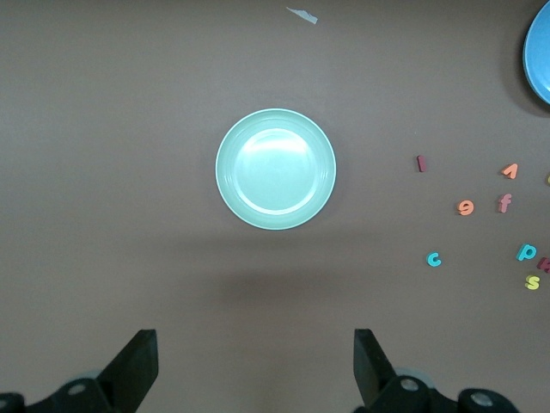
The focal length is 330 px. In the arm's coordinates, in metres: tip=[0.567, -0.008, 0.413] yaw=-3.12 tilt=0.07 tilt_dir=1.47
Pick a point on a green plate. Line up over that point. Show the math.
Green plate: at (276, 163)
Going straight down, the gripper lands at: (273, 208)
Error right in the picture ≈ 0.006 m
Error up in the picture ≈ 0.078 m
Picture right, in the arm's axes = (cos(yaw), sin(yaw)) = (cos(-3.12), sin(-3.12)) = (-1.000, -0.022)
Picture up, in the arm's axes = (-sin(yaw), cos(yaw)) = (0.022, -1.000)
Move = error right × picture right + error up × picture up = 0.006 × (-1.000, -0.022) + 0.078 × (0.022, -1.000) = (-0.004, -0.078) m
Target = tip + move = (0.567, -0.008) + (-0.004, -0.078) = (0.563, -0.086) m
Length of the move = √((-0.004)² + (-0.078)²) = 0.078 m
Lined up to begin with (within 0.02 m)? 0.078 ≥ 0.02, so no
